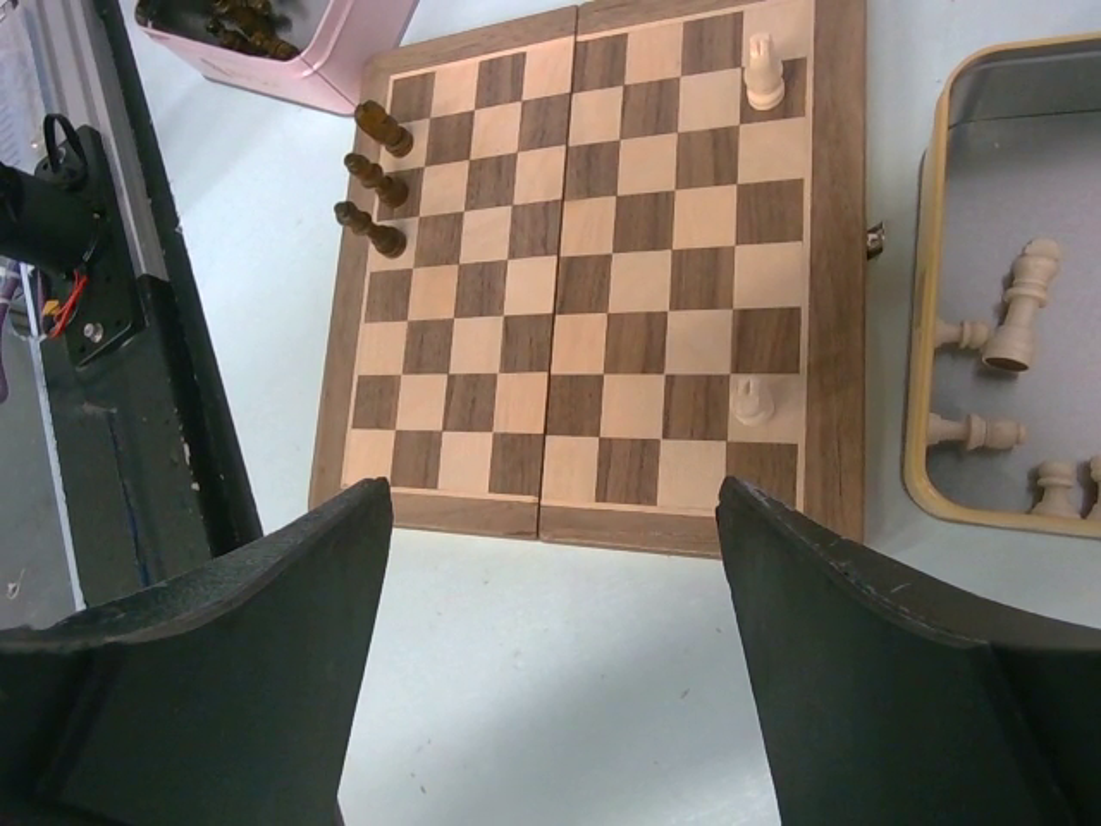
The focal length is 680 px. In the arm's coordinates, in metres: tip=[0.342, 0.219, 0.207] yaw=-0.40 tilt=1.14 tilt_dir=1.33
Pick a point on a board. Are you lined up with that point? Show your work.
Board: at (621, 241)
Spot straight below the gripper: (680, 528)
Error right in the picture ≈ -0.022 m
Error up in the picture ≈ 0.139 m
Picture right, in the arm's axes = (cos(yaw), sin(yaw)) = (cos(-0.40), sin(-0.40)) = (0.921, -0.389)
Picture up, in the arm's axes = (-sin(yaw), cos(yaw)) = (0.389, 0.921)
Move = error right × picture right + error up × picture up = -0.022 × (0.921, -0.389) + 0.139 × (0.389, 0.921) = (0.034, 0.137) m
Goal = tip + move = (0.342, 0.219) + (0.034, 0.137) = (0.376, 0.356) m
Distance to move = √(0.034² + 0.137²) = 0.141 m
Lined up (within 0.02 m)? 0.141 ≥ 0.02, so no
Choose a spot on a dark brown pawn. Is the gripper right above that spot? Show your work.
Dark brown pawn: at (387, 240)
Spot straight below the gripper: (680, 528)
Error right in the picture ≈ -0.151 m
Error up in the picture ≈ 0.159 m
Picture right, in the arm's axes = (cos(yaw), sin(yaw)) = (cos(-0.40), sin(-0.40)) = (0.921, -0.389)
Picture up, in the arm's axes = (-sin(yaw), cos(yaw)) = (0.389, 0.921)
Move = error right × picture right + error up × picture up = -0.151 × (0.921, -0.389) + 0.159 × (0.389, 0.921) = (-0.077, 0.205) m
Goal = tip + move = (0.342, 0.219) + (-0.077, 0.205) = (0.265, 0.424) m
Distance to move = √((-0.077)² + 0.205²) = 0.219 m
Lined up (within 0.02 m)? 0.219 ≥ 0.02, so no
